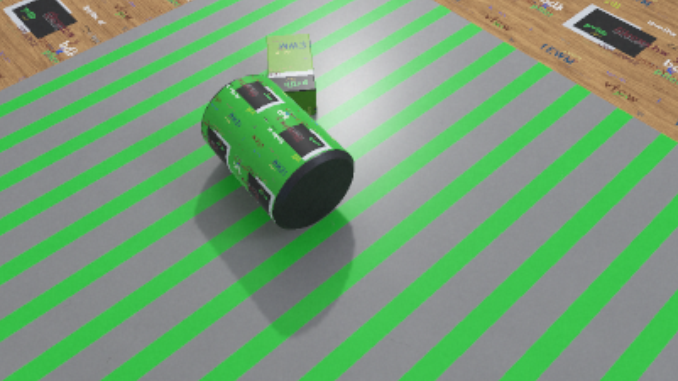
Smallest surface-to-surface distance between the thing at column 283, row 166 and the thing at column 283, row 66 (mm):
7 mm
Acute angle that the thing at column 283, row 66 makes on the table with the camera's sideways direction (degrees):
84°
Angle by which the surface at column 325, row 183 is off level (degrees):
90°
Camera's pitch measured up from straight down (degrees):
38°
